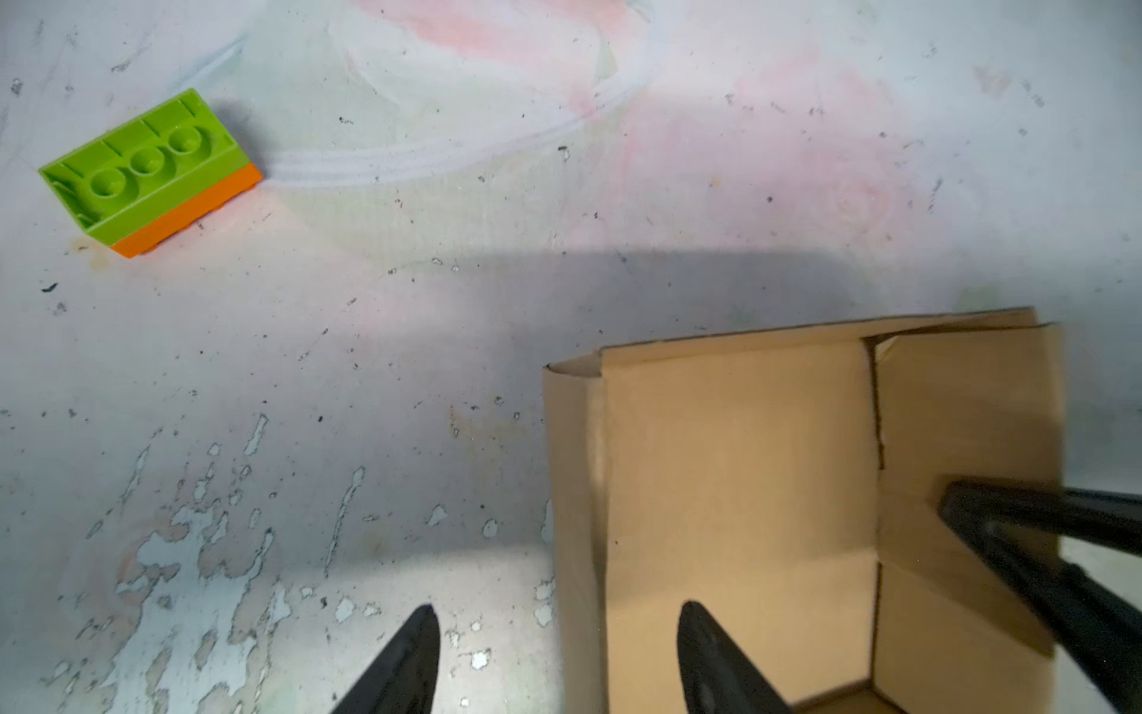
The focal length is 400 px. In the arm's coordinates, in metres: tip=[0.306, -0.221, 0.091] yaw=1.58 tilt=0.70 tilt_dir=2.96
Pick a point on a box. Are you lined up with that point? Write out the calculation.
Box: pixel (755, 459)
Spot straight below the gripper: (520, 558)
Gap right in the picture ≈ 0.091 m
Gap up in the picture ≈ 0.038 m
Picture right, in the arm's axes = (cos(yaw), sin(yaw)) = (cos(1.58), sin(1.58)) = (-0.009, 1.000)
Picture up, in the arm's axes = (-sin(yaw), cos(yaw)) = (-1.000, -0.009)
Move = gap right · picture right + gap up · picture up = 0.091 · (-0.009, 1.000) + 0.038 · (-1.000, -0.009) = (-0.039, 0.091) m
New position = tip + move = (0.306, -0.221) + (-0.039, 0.091) = (0.267, -0.130) m
Length of the move = √((-0.039)² + 0.091²) = 0.099 m
Lined up (within 0.02 m)? 0.099 ≥ 0.02, so no
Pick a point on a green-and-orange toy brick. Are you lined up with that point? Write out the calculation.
Green-and-orange toy brick: pixel (140, 182)
Spot straight below the gripper: (520, 558)
Gap right in the picture ≈ -0.162 m
Gap up in the picture ≈ 0.146 m
Picture right, in the arm's axes = (cos(yaw), sin(yaw)) = (cos(1.58), sin(1.58)) = (-0.009, 1.000)
Picture up, in the arm's axes = (-sin(yaw), cos(yaw)) = (-1.000, -0.009)
Move = gap right · picture right + gap up · picture up = -0.162 · (-0.009, 1.000) + 0.146 · (-1.000, -0.009) = (-0.145, -0.163) m
New position = tip + move = (0.306, -0.221) + (-0.145, -0.163) = (0.161, -0.384) m
Length of the move = √((-0.145)² + (-0.163)²) = 0.218 m
Lined up (within 0.02 m)? 0.218 ≥ 0.02, so no
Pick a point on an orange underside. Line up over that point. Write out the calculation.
Orange underside: pixel (188, 212)
Spot straight below the gripper: (520, 558)
Gap right in the picture ≈ -0.149 m
Gap up in the picture ≈ 0.139 m
Picture right, in the arm's axes = (cos(yaw), sin(yaw)) = (cos(1.58), sin(1.58)) = (-0.009, 1.000)
Picture up, in the arm's axes = (-sin(yaw), cos(yaw)) = (-1.000, -0.009)
Move = gap right · picture right + gap up · picture up = -0.149 · (-0.009, 1.000) + 0.139 · (-1.000, -0.009) = (-0.138, -0.150) m
New position = tip + move = (0.306, -0.221) + (-0.138, -0.150) = (0.168, -0.371) m
Length of the move = √((-0.138)² + (-0.150)²) = 0.204 m
Lined up before moving (within 0.02 m)? 0.204 ≥ 0.02, so no
